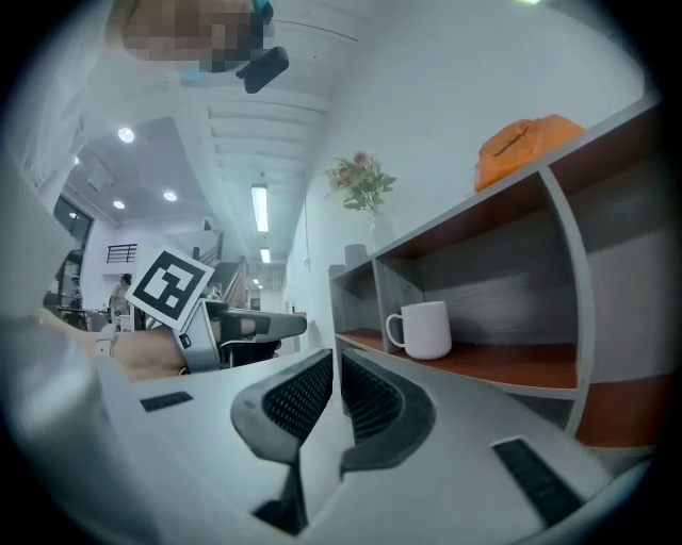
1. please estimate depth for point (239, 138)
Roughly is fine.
Roughly 52 in from the viewpoint.
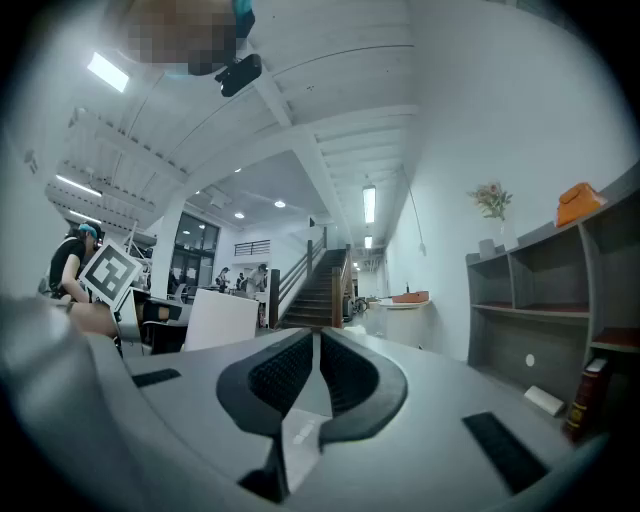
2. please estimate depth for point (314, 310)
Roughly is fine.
Roughly 132 in from the viewpoint.
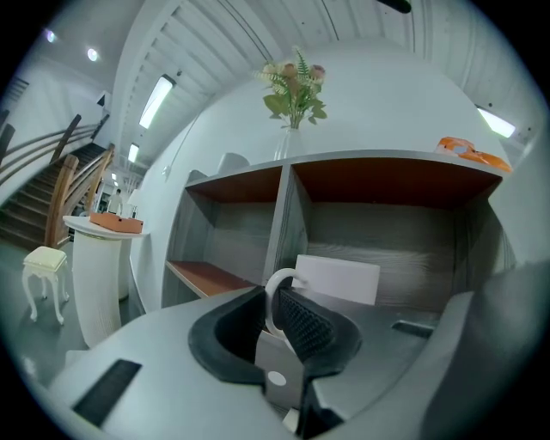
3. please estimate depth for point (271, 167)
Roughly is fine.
Roughly 7 in from the viewpoint.
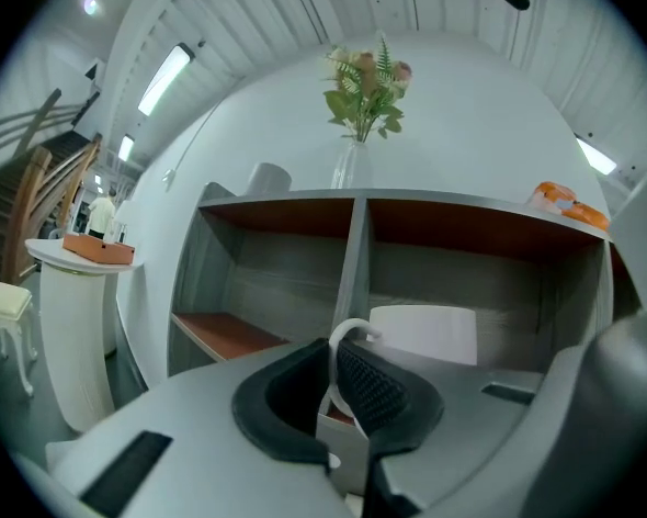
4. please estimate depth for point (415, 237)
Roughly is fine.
Roughly 8 in from the viewpoint.
